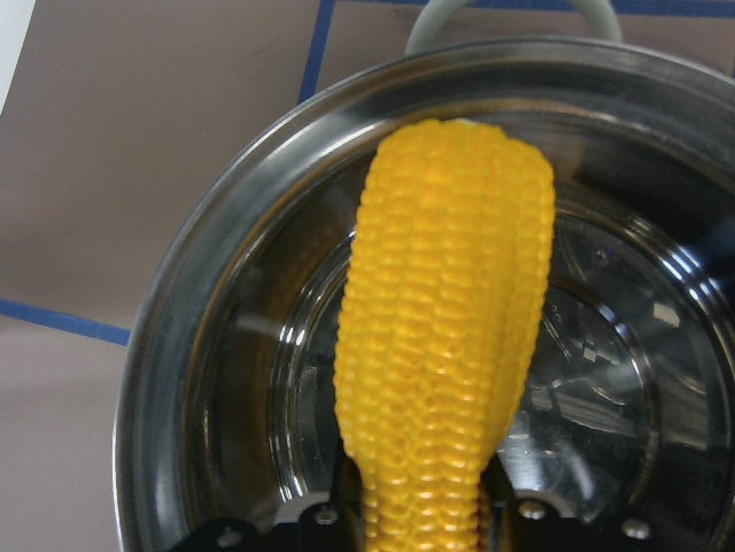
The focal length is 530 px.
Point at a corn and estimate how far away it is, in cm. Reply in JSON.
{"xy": [440, 316], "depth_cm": 12.8}
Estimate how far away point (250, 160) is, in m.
0.18
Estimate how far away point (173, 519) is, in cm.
17.4
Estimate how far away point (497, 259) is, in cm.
13.0
